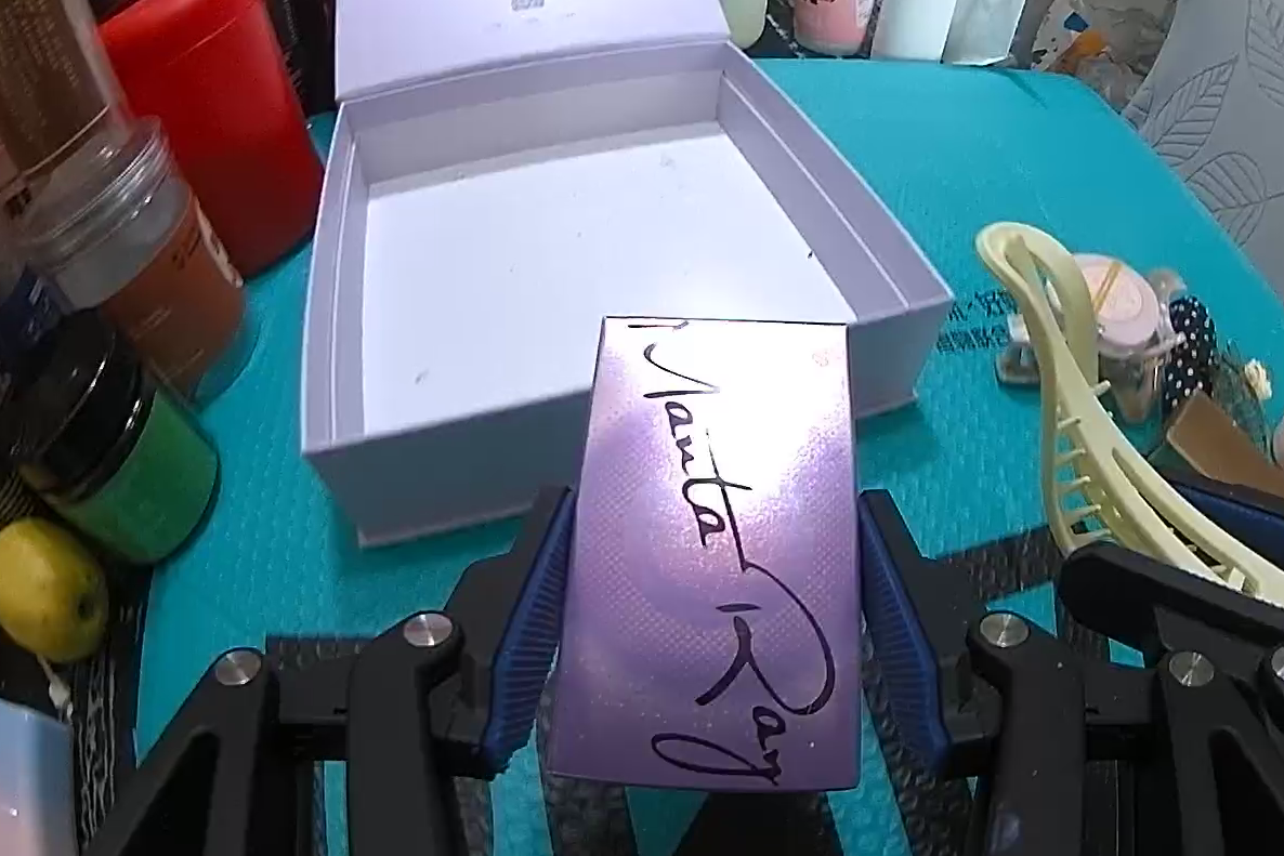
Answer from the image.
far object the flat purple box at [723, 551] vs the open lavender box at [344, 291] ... The open lavender box.
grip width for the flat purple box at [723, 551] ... 4.9 centimetres.
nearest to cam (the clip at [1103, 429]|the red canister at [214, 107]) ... The clip.
